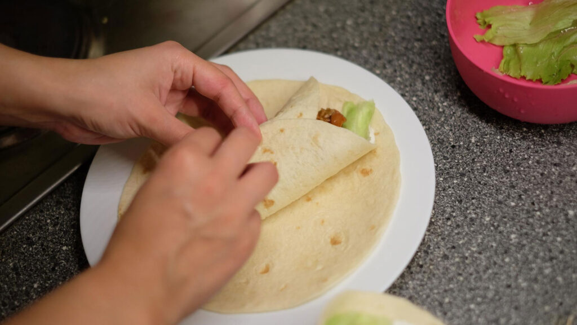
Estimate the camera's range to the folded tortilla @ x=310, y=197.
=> ~558 mm
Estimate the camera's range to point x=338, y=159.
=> ~542 mm
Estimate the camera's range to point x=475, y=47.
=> ~621 mm
